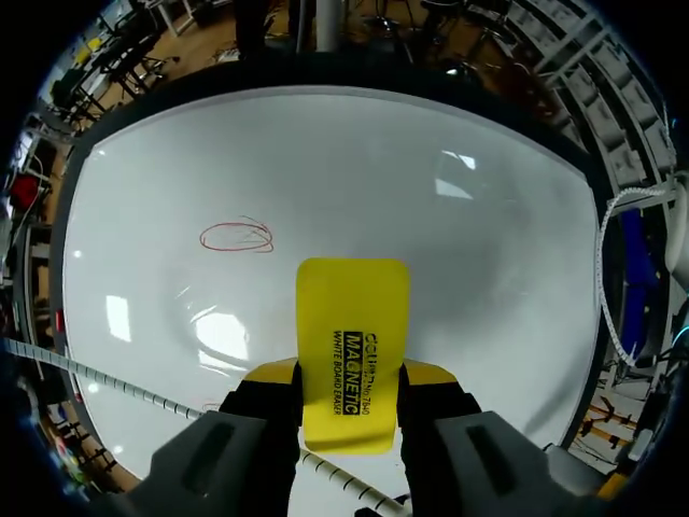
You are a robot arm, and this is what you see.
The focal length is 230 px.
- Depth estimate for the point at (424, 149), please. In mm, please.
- ~176 millimetres
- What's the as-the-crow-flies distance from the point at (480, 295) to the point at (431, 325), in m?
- ~0.05 metres
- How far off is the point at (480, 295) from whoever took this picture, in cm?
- ~17 centimetres
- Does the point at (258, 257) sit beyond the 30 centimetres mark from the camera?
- no
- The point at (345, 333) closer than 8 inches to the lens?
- yes
